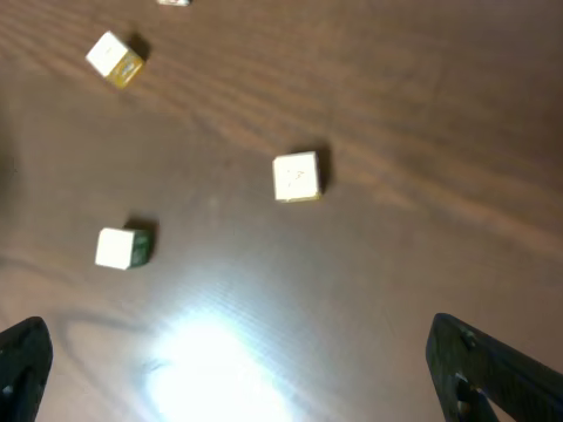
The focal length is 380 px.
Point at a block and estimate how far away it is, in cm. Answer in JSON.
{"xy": [113, 59], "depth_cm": 33.0}
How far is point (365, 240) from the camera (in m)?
0.290
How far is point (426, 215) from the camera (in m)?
0.279
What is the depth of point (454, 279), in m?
0.271
